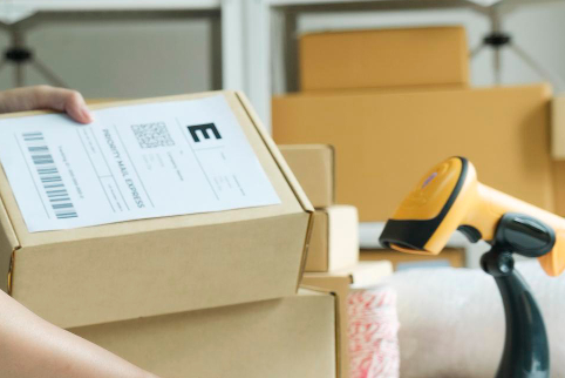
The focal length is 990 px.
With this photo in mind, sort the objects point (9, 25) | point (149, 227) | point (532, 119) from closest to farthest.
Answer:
point (149, 227), point (532, 119), point (9, 25)

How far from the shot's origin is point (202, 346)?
2.94 ft

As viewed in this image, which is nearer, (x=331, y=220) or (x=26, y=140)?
(x=26, y=140)

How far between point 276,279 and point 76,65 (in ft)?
5.46

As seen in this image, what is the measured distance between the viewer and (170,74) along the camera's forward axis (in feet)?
8.04

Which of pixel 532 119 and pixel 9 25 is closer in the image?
pixel 532 119

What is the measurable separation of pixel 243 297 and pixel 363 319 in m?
0.20

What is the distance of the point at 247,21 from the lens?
1.97 m

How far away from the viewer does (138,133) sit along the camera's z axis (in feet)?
2.93

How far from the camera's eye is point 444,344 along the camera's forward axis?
42.6 inches

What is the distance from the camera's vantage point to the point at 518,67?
2430mm

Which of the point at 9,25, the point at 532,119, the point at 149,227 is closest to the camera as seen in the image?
the point at 149,227

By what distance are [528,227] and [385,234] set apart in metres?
0.13

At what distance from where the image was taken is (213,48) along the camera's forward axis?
2.20 m

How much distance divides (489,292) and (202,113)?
38cm

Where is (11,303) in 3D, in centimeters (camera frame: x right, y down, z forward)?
(-17, 7, 60)

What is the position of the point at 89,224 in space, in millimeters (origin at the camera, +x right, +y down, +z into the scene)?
(-158, 29, 804)

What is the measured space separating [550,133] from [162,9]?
0.77 metres

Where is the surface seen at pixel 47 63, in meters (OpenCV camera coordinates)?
(-0.58, -0.31, 2.40)

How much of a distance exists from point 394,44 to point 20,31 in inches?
36.1

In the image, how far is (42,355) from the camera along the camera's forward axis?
0.60 metres

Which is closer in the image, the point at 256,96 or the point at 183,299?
the point at 183,299

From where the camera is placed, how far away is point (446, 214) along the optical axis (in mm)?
893
